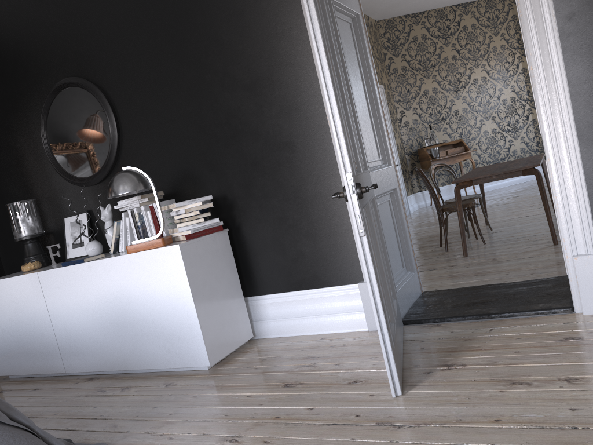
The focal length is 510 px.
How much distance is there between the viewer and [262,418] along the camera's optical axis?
255cm

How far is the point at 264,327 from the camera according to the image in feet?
12.8

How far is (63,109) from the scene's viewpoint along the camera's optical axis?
4434 millimetres

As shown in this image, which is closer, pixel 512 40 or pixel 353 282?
pixel 353 282

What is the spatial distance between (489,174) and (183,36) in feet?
9.86

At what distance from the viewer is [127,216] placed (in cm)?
394

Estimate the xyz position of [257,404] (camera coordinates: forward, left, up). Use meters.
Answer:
(2.74, 0.21, -0.91)

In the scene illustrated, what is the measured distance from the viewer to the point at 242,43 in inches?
141

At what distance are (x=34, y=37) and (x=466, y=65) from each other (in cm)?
869

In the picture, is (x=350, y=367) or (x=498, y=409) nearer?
(x=498, y=409)

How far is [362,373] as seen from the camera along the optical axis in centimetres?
282

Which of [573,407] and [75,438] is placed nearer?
[573,407]

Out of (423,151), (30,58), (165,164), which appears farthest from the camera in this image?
(423,151)

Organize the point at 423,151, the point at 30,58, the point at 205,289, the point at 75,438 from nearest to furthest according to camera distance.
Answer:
the point at 75,438 → the point at 205,289 → the point at 30,58 → the point at 423,151

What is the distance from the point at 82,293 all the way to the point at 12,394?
104 centimetres

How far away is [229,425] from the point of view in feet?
8.38

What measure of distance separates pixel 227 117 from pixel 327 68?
1.61 m

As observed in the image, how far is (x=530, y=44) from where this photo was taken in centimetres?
280

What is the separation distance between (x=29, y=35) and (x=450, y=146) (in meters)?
8.20

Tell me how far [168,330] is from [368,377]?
148 cm

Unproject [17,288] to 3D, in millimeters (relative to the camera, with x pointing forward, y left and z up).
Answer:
(4181, 2275, -452)

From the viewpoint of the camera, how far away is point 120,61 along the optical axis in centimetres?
409

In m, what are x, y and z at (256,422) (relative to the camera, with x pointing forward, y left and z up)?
(2.52, 0.20, -0.93)
